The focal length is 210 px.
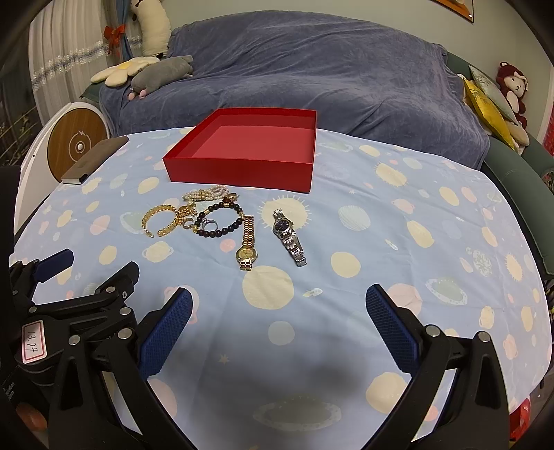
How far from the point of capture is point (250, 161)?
284 mm

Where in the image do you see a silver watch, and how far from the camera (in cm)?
(289, 237), 24.6 cm

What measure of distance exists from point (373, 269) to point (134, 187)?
16.06 inches

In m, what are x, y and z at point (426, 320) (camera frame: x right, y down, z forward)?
(0.163, 0.105, 0.173)

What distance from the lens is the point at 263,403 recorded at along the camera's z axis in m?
0.132

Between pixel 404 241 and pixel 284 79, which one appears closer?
pixel 404 241

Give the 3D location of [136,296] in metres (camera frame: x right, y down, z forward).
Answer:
(-0.161, 0.082, 0.195)

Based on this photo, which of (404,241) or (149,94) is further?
(149,94)

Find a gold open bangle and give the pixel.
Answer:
[160, 222]

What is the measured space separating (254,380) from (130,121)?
4.329ft

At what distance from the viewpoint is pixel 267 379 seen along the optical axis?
148 millimetres

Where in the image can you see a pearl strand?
(206,193)

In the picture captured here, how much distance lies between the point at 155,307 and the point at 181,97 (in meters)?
1.013

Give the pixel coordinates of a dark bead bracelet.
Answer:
[220,220]

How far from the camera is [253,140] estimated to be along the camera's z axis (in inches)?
16.63

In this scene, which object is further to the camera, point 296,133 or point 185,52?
point 185,52

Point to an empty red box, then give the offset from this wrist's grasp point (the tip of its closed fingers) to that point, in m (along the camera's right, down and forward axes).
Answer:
(239, 173), offset (-0.056, -0.111, 0.172)

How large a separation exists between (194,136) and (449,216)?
1.648 ft

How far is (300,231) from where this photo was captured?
0.260 meters

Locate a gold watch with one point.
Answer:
(247, 248)

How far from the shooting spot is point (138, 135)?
50.0 cm

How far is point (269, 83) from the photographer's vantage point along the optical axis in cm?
80.7

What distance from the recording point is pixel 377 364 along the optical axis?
15.0 cm
